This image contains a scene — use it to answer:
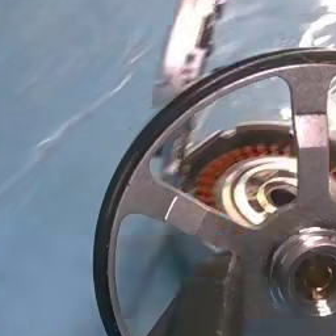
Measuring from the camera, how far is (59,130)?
292 mm

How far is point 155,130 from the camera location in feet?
0.322

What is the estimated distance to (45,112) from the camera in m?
0.306

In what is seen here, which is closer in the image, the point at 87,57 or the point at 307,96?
the point at 307,96

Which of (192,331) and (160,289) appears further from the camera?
(160,289)

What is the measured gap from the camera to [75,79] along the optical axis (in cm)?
33.4

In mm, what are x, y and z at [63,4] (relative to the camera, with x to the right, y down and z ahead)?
(-75, -121, 414)

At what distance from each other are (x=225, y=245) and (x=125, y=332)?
0.029 metres

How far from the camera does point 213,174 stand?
0.190m

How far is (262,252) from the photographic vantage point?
9.5cm

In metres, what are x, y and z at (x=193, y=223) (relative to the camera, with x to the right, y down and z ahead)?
(0.005, 0.011, 0.098)

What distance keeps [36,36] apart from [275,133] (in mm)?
235

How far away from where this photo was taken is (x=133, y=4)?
42.2 cm

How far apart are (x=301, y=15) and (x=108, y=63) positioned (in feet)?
0.580

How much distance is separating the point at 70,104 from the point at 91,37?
84 millimetres

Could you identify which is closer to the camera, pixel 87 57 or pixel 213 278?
pixel 213 278

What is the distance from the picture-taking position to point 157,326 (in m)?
0.074
